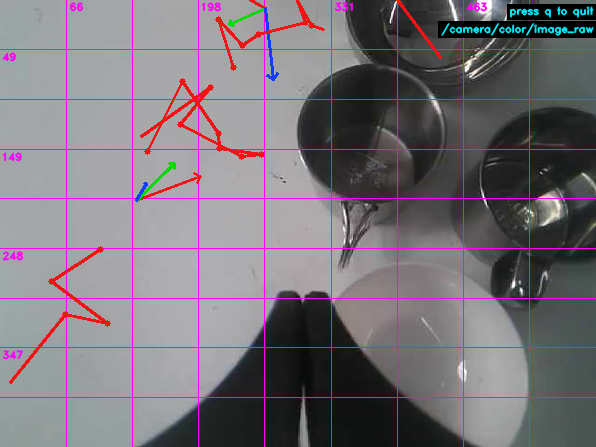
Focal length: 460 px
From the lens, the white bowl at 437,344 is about 29.9 cm away.
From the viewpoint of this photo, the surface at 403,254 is 32.0 cm away.
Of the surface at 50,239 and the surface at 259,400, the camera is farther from the surface at 50,239.
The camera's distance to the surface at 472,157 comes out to 33.7 cm.
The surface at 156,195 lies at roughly 35.1 cm from the camera.
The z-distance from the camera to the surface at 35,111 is 38.6 cm.
